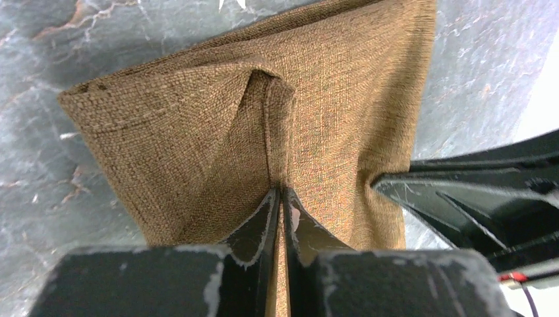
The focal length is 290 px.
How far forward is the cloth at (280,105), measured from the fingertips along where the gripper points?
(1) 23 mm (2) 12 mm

2

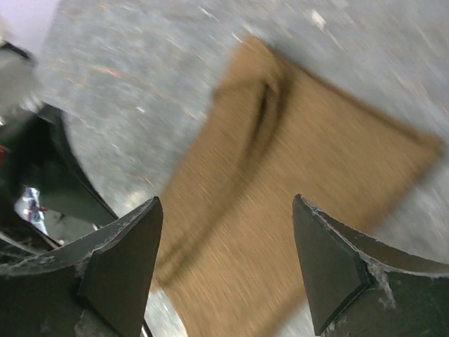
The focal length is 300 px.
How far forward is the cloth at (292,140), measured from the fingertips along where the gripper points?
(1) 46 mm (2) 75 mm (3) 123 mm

2

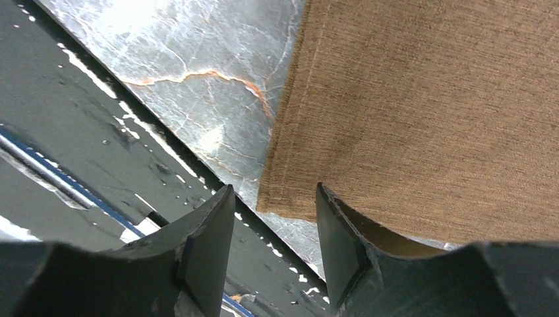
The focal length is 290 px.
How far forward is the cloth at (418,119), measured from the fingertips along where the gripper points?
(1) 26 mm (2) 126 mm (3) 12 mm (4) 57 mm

1

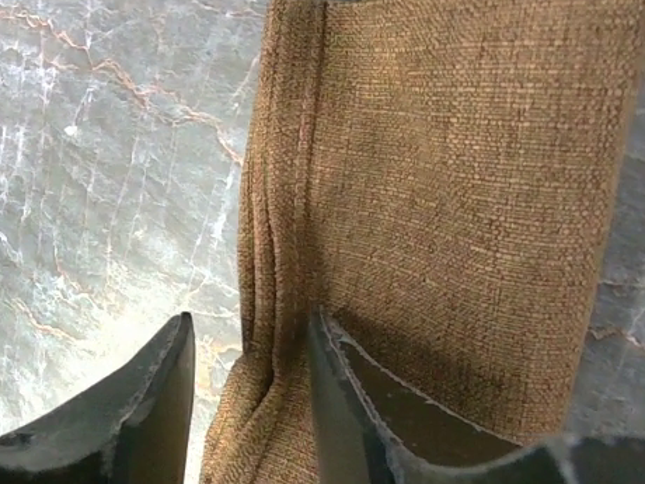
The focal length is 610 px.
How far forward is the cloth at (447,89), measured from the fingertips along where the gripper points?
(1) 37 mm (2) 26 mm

2

